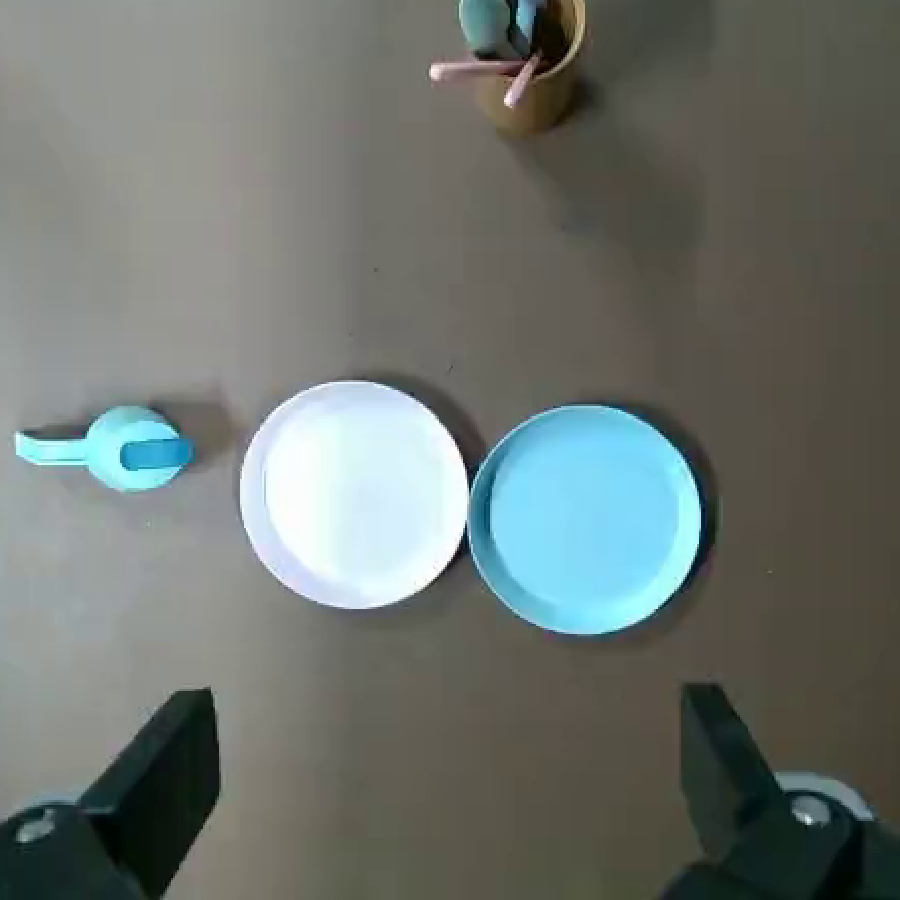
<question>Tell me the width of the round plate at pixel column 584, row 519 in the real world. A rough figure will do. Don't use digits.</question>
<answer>Nineteen centimetres</answer>
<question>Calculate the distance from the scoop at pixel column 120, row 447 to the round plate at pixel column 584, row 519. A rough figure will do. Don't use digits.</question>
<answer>Thirty-six centimetres</answer>
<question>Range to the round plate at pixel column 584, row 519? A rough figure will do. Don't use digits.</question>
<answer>Sixty-four centimetres</answer>
